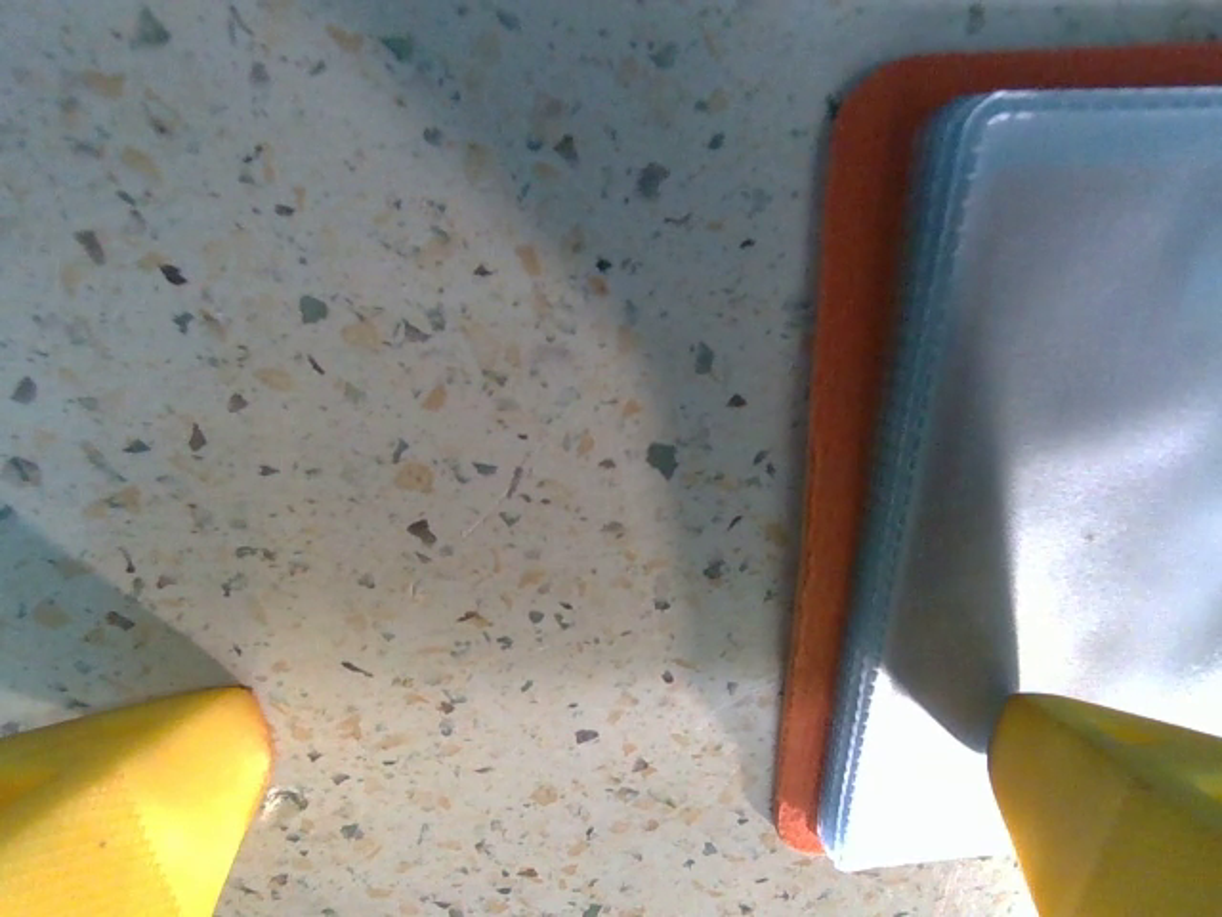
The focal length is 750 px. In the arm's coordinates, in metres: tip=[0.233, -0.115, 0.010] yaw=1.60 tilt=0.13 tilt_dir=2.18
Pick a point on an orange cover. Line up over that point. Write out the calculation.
Orange cover: at (884, 113)
Going straight down, the gripper lands at: (618, 713)
Gap right in the image: about 0.025 m
Gap up in the image: about 0.070 m
Image right, in the arm's axes = (cos(yaw), sin(yaw)) = (cos(1.60), sin(1.60)) = (-0.029, 1.000)
Image up, in the arm's axes = (-sin(yaw), cos(yaw)) = (-1.000, -0.029)
Move = gap right * image right + gap up * image up = 0.025 * (-0.029, 1.000) + 0.070 * (-1.000, -0.029) = (-0.071, 0.023) m
Goal = tip + move = (0.233, -0.115) + (-0.071, 0.023) = (0.162, -0.092) m
Distance to move = sqrt((-0.071)^2 + 0.023^2) = 0.075 m
Lined up already (within 0.02 m)? 0.075 >= 0.02, so no
